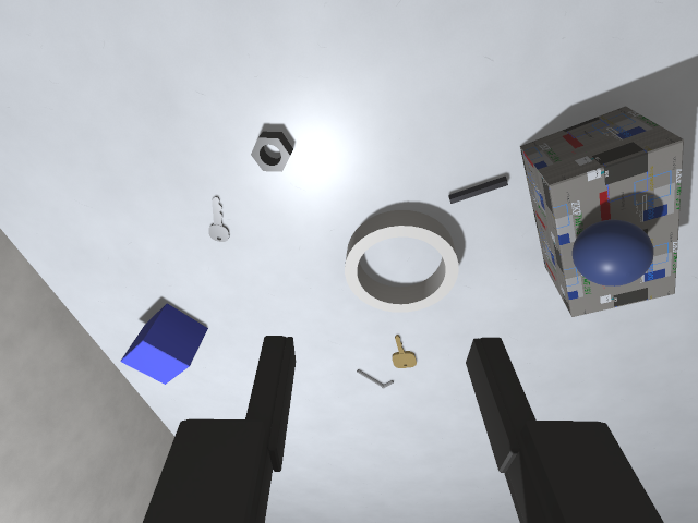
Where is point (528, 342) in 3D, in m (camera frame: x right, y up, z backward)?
(0.193, -0.087, -0.398)

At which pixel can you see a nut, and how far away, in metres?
(265, 158), 0.281 metres

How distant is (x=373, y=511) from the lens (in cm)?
74.3

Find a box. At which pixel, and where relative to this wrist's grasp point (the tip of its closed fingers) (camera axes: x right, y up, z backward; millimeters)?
[603, 186], offset (141, 67, -121)

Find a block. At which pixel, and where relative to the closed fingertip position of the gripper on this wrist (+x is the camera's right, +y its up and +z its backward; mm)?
[166,344], offset (-195, -62, -280)

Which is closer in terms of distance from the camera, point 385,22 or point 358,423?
point 385,22

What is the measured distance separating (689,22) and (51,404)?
2.583ft

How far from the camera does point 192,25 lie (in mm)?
236

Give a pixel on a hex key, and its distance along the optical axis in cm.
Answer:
[375,380], 45.9 cm

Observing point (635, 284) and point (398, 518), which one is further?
point (398, 518)

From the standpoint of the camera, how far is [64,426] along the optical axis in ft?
1.818

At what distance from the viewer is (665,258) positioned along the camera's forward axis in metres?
0.245

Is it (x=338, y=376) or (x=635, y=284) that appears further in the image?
(x=338, y=376)

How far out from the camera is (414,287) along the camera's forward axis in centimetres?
35.6

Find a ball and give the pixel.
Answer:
(613, 253)

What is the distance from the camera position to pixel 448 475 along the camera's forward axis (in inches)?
24.20

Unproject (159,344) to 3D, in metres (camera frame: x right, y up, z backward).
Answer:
(-0.190, -0.084, -0.371)

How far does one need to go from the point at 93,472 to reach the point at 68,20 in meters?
0.658

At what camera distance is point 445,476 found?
618 mm

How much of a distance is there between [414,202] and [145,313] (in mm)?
322

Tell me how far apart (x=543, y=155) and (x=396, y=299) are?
170 millimetres

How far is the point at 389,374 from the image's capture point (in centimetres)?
45.2
